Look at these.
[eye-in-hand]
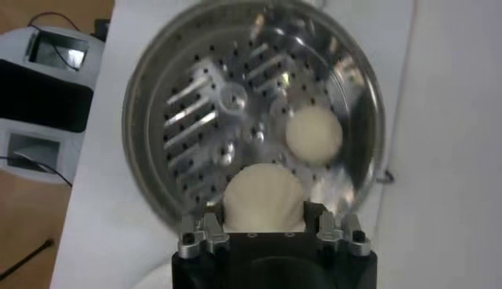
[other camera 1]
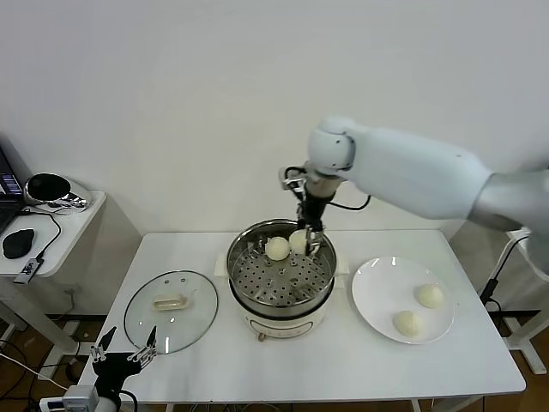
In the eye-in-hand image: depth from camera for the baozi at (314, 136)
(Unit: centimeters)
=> 31.4 cm.
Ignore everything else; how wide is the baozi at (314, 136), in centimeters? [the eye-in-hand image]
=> 7.1 cm.
